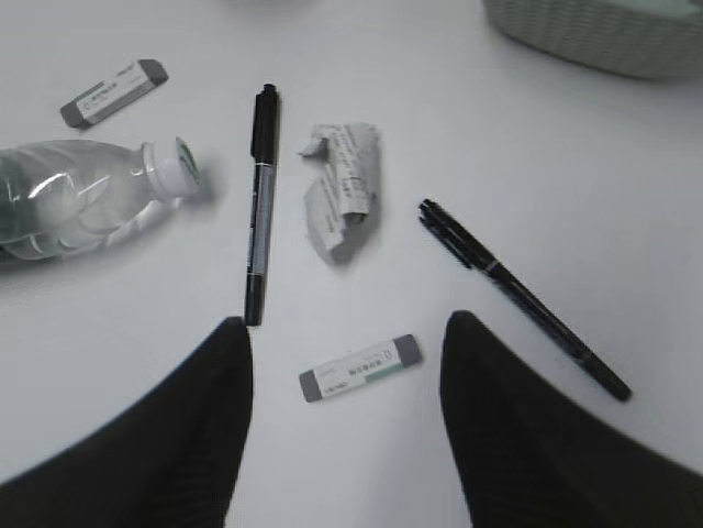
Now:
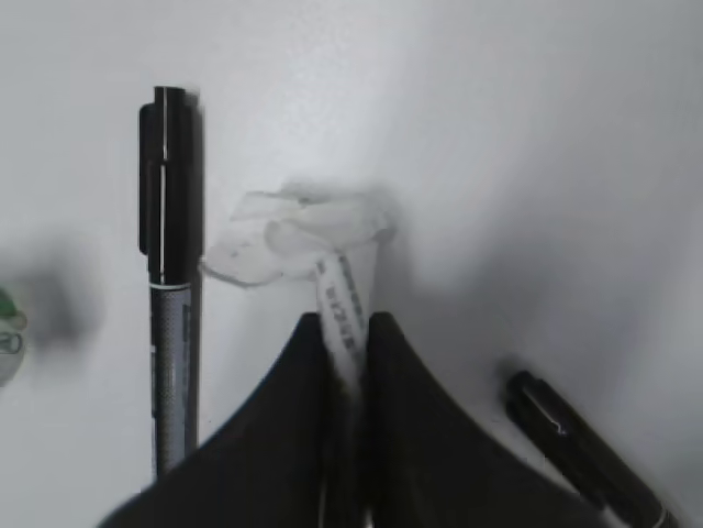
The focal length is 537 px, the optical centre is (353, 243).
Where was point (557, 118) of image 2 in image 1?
[431, 95]
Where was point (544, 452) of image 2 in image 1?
[436, 235]
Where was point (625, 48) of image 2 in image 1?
[455, 69]
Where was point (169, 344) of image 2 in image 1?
[263, 190]
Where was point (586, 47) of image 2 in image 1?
[439, 69]
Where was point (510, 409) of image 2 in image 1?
[420, 219]
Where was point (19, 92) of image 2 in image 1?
[203, 93]
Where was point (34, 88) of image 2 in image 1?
[210, 91]
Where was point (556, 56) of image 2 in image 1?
[428, 73]
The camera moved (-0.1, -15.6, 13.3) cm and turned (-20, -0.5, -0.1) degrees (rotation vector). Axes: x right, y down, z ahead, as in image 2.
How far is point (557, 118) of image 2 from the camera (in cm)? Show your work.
In image 1: (431, 95)
Lens distortion: small
Corrected for the turn = (431, 95) rotated by (20, 0.5, 0.1) degrees = (451, -139)
Shift in y = -139 − 118 = -257 px
Pixels from centre = -139 − 243 = -382 px
Depth = (focal length × move down − pixels from centre × move ahead) ÷ shift = (537 × (-15.6) − (-382) × 13.3) ÷ (-257) = (-8377.2 − (-5080.6)) ÷ (-257) = -3296.6 ÷ (-257) = 12.8 cm
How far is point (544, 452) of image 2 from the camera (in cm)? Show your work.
In image 1: (436, 235)
Lens distortion: small
Corrected for the turn = (436, 235) rotated by (20, 0.5, 0.1) degrees = (447, 38)
Shift in y = 38 − 452 = -414 px
Pixels from centre = 38 − 243 = -205 px
Depth = (focal length × move down − pixels from centre × move ahead) ÷ shift = (537 × (-15.6) − (-205) × 13.3) ÷ (-414) = (-8377.2 − (-2726.5)) ÷ (-414) = -5650.7 ÷ (-414) = 13.6 cm
